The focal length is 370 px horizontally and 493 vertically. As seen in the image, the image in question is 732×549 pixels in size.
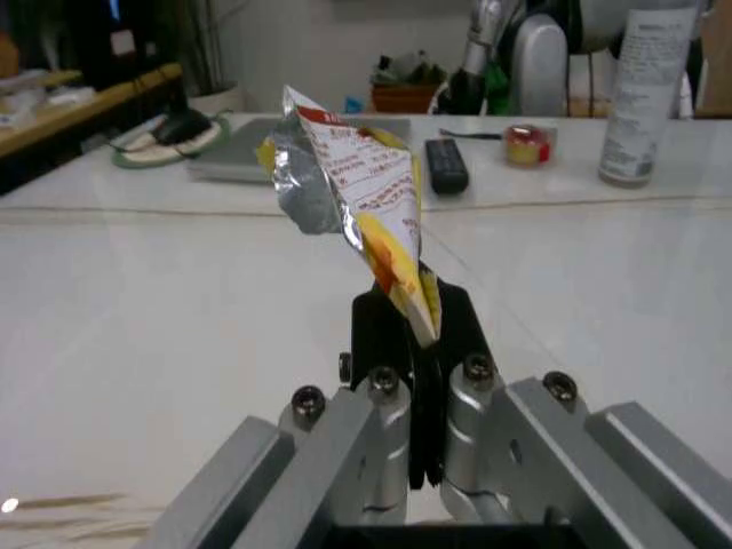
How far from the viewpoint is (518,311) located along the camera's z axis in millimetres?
299

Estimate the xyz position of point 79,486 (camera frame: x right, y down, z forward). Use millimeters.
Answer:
(-179, 100, 233)

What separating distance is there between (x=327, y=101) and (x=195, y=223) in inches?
80.75

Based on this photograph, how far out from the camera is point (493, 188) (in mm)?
442

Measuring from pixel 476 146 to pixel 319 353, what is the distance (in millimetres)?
358

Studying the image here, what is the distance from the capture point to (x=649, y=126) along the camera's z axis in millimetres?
380

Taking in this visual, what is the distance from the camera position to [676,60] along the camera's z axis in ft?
1.17

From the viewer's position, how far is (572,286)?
0.31 m

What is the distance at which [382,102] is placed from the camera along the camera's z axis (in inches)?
76.78

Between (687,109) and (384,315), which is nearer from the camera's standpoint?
(384,315)

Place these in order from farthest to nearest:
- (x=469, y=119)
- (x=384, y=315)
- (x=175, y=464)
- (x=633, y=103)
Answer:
(x=469, y=119) > (x=633, y=103) > (x=175, y=464) > (x=384, y=315)

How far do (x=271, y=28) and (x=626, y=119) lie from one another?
2.31 metres

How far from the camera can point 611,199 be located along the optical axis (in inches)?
15.80

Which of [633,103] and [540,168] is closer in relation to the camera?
[633,103]

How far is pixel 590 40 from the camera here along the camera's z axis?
64.8 centimetres

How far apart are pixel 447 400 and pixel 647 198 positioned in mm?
421

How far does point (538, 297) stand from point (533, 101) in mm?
448

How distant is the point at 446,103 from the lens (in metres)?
0.75

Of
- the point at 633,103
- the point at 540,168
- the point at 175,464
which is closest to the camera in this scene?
the point at 175,464

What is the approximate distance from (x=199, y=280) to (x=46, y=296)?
0.539 ft

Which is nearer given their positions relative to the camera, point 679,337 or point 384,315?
point 384,315

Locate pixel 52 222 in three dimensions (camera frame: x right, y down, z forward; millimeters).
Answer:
(-422, -56, 499)

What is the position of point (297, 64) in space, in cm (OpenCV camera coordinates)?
(-40.3, -100.3, 232.5)
